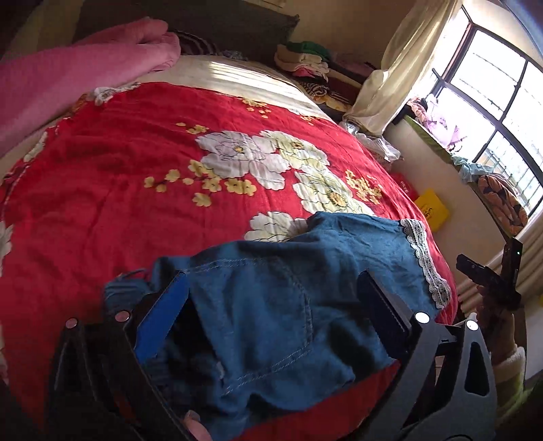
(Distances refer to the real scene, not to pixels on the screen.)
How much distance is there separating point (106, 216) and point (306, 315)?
235 mm

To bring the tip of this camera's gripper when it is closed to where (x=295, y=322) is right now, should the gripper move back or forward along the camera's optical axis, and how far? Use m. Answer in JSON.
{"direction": "forward", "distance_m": 0.039}

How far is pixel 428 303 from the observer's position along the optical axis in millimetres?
263

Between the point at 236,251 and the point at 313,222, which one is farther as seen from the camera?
the point at 313,222

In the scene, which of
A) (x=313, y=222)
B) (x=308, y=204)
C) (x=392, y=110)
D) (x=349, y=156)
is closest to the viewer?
(x=313, y=222)

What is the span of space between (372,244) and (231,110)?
1.456ft

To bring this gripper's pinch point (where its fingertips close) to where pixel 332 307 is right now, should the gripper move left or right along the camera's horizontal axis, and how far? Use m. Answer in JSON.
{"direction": "right", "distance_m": 0.063}

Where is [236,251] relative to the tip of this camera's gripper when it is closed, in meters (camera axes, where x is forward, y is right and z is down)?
(0.054, -0.031, -0.003)

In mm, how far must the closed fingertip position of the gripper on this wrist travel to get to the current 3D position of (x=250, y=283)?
52

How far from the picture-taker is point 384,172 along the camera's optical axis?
22.66 inches

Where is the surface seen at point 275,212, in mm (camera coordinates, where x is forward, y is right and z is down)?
(279, 5, -5)

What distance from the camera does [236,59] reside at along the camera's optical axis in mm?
1322

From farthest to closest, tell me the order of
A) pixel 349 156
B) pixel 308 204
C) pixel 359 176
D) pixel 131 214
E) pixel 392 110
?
pixel 392 110
pixel 349 156
pixel 359 176
pixel 308 204
pixel 131 214

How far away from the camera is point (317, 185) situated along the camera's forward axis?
36.4 cm

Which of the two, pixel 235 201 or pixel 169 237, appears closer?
pixel 169 237

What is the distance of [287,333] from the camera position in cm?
16.2

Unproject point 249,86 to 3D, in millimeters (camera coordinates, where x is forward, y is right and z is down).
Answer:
(749, -87, -540)

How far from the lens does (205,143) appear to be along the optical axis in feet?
1.025

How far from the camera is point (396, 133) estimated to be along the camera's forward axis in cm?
162.0

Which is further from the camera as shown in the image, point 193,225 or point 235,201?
point 235,201

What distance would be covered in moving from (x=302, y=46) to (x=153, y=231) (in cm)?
184.4

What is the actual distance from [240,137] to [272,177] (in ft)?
0.376

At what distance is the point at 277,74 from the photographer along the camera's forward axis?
125.1 cm

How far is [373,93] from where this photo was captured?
1429 millimetres

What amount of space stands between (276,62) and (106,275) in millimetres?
2059

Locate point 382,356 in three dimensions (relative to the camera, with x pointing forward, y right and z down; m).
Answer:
(0.166, 0.122, 0.153)

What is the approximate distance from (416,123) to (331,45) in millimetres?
1172
